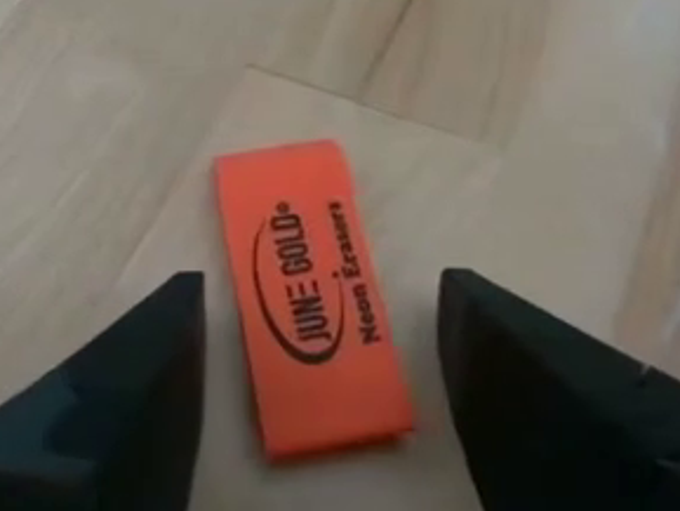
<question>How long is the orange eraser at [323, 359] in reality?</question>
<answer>close to 45 mm</answer>
